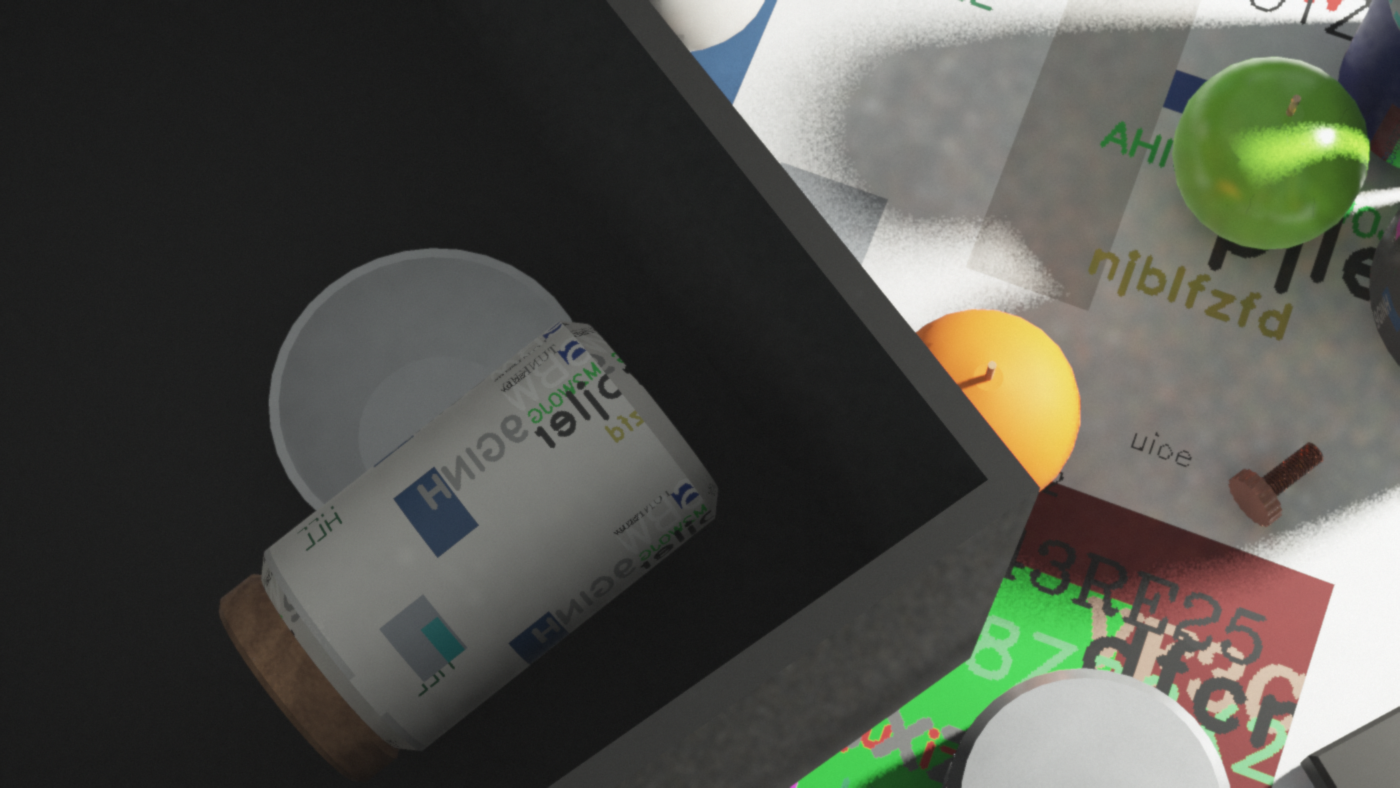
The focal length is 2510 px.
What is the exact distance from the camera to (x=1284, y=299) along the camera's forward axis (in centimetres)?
83.4

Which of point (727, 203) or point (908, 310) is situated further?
point (908, 310)

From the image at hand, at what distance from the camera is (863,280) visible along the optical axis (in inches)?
25.65

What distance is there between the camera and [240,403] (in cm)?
81.7

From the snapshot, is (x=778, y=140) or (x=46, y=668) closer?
(x=46, y=668)

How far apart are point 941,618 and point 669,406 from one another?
0.154m

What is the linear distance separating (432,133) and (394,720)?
238 mm

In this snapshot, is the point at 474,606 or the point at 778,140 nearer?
the point at 474,606

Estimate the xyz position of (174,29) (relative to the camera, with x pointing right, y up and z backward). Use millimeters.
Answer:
(-181, 126, -865)

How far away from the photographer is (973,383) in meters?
0.761

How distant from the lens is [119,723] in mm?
780

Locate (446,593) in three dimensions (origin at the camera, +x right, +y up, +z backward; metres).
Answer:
(-0.069, -0.055, -0.688)

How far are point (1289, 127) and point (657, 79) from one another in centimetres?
22.6

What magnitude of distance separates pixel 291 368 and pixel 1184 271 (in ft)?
0.970

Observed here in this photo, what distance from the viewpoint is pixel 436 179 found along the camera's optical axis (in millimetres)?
845

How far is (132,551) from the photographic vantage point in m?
0.799

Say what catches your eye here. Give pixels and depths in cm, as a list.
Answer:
- jar (468, 552): 68.8 cm

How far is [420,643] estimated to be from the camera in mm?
688
